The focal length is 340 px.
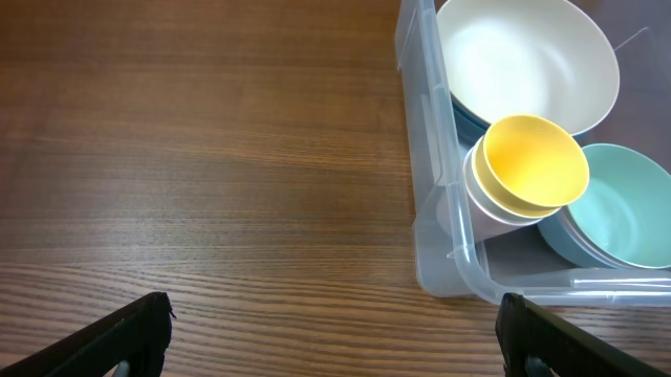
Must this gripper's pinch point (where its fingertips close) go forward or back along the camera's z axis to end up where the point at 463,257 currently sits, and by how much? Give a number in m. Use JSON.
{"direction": "forward", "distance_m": 0.112}

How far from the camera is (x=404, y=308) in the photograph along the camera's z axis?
31.4 centimetres

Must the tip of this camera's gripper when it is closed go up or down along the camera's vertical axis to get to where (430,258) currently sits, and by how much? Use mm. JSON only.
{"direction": "down", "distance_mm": 27}

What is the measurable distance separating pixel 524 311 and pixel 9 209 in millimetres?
429

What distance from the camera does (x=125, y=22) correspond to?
1.413 ft

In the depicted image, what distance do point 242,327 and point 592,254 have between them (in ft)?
1.01

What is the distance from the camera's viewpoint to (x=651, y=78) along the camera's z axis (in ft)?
1.17

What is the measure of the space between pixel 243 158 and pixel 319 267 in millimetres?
141

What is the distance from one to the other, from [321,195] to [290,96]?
0.431 ft

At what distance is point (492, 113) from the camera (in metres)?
0.39

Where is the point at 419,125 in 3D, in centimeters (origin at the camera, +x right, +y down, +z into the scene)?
(8.3, -6.5, 33.9)

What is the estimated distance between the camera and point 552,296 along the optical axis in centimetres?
21.5

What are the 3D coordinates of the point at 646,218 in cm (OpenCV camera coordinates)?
(30.3, 2.8, 32.9)

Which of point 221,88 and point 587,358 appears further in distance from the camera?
point 221,88

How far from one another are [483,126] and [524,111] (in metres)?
0.10

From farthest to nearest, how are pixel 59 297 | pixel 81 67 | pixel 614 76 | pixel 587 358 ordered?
1. pixel 81 67
2. pixel 614 76
3. pixel 59 297
4. pixel 587 358

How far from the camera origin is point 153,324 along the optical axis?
87mm

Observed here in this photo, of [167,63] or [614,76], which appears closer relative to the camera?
[614,76]

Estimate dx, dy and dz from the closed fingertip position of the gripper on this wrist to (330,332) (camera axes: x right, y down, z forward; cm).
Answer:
(-0.4, 9.3, 20.6)

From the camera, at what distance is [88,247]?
31.2 centimetres

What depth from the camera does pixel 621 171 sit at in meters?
0.34

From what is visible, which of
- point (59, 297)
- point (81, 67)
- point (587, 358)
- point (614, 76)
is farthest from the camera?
point (81, 67)

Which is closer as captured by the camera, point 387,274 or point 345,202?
point 387,274

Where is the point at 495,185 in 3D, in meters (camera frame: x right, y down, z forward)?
(0.110, -0.003, 0.236)

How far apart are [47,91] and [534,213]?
502 mm

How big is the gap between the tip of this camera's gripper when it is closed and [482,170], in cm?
18.7

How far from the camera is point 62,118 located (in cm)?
36.6
